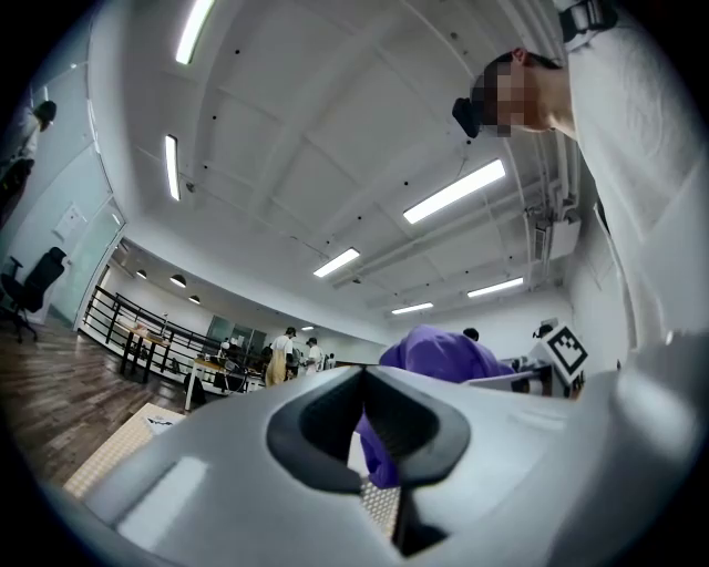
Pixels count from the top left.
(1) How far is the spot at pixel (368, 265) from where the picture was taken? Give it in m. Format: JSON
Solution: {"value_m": 3.62}
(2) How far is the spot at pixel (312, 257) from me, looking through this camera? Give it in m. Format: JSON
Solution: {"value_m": 3.88}
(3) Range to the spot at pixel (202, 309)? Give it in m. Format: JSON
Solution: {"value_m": 4.99}
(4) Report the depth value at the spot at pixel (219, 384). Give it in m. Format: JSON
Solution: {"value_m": 2.78}
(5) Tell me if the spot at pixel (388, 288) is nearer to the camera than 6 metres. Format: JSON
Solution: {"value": true}
